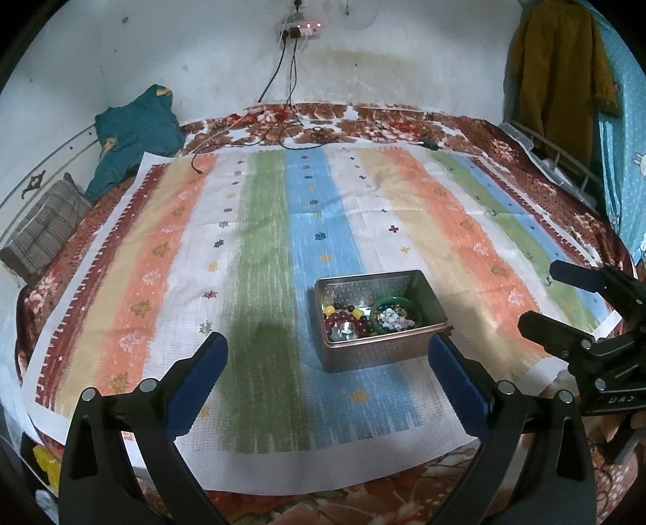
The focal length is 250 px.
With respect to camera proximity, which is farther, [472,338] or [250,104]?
[250,104]

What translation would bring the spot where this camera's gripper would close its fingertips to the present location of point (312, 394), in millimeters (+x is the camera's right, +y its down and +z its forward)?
(-17, 108, 120)

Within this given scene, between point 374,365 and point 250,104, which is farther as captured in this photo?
point 250,104

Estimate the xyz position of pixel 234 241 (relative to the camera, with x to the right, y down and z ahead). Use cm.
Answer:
(-16.9, -4.5, 42.7)

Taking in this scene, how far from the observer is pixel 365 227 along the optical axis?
46.9cm

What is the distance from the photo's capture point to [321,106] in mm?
923

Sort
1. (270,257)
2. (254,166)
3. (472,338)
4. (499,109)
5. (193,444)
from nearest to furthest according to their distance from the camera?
(193,444) → (472,338) → (270,257) → (254,166) → (499,109)

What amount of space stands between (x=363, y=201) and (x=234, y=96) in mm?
846

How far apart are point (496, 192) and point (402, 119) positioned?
1.767 ft

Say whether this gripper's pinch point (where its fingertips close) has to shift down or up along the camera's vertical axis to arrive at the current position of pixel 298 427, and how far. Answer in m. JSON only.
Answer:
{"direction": "down", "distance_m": 0.133}

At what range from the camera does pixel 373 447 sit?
19.9 centimetres

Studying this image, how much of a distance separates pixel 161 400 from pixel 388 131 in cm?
105.2

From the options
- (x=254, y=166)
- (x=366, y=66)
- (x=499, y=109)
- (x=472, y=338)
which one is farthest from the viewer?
(x=499, y=109)

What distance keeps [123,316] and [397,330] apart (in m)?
0.427

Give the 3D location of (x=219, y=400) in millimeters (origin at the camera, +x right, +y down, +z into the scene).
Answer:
(-124, 154, 237)

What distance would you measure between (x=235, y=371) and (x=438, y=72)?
1381mm

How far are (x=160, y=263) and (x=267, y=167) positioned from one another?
0.398 meters

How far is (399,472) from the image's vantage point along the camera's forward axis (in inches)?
6.97

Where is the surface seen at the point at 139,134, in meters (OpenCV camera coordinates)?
(-0.710, -0.499, 0.637)

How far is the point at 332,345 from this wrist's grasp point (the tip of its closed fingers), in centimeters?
11.4

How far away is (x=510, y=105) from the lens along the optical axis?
0.895 metres

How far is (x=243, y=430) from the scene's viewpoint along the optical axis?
212 millimetres

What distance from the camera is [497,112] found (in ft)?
3.198

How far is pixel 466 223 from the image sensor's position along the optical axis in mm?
503

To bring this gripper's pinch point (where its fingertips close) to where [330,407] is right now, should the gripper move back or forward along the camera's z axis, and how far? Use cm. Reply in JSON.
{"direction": "forward", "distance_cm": 10.8}

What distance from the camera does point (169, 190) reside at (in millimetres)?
569

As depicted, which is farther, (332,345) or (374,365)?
(374,365)
